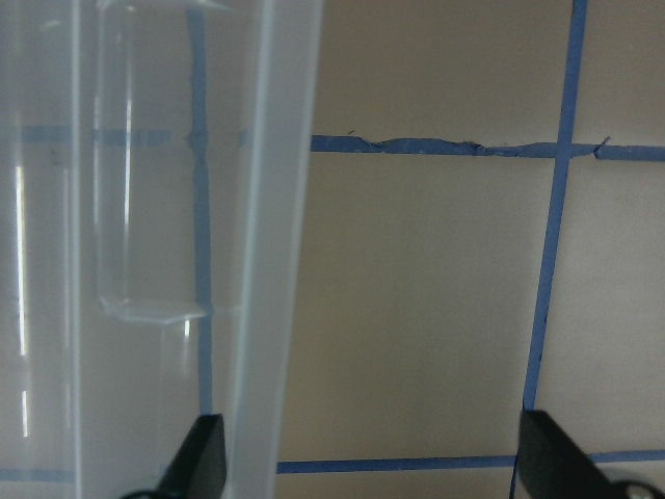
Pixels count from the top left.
### Depth to pixel x=188, y=261, please.
32.0cm

### Depth to pixel x=295, y=234, please.
32.2cm

### Could you check which is nearer to the camera, pixel x=597, y=429 or pixel x=349, y=84?
Pixel x=349, y=84

### What's the depth to pixel x=87, y=227?
31.0cm

### Please report the distance between the lens and pixel x=261, y=77.
29.7cm

### Tell me the distance from the viewpoint to pixel x=157, y=36.
28.7cm

